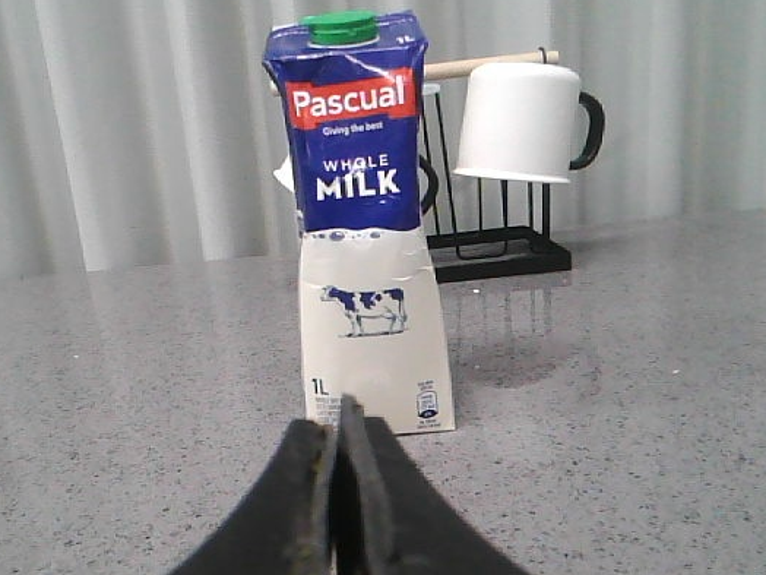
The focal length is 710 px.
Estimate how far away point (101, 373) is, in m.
0.490
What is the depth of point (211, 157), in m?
0.755
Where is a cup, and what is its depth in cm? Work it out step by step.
Position in the image: (519, 111)
Opposite edges: (526, 180), (538, 65)
Size in the image = sqrt((538 - 526)^2 + (180 - 65)^2) = 116 px
Physical size ≈ 8.6 cm
Distance from the camera = focal length * physical size / size in the image = 710 * 8.6 / 116 = 52.6 cm
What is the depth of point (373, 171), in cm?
31.4
